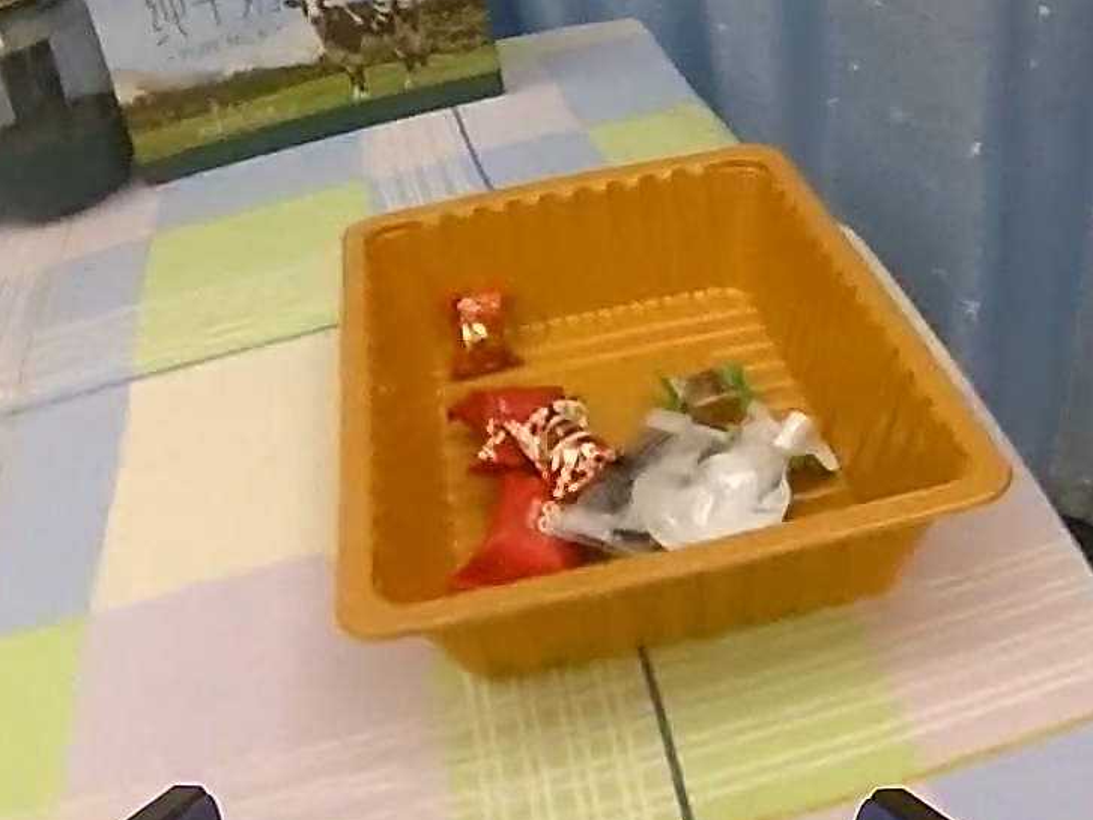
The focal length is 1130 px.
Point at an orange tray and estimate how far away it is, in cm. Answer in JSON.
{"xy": [636, 277], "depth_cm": 54.2}
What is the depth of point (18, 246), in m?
0.736
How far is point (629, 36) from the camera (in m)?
0.843
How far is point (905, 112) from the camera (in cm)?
93.7
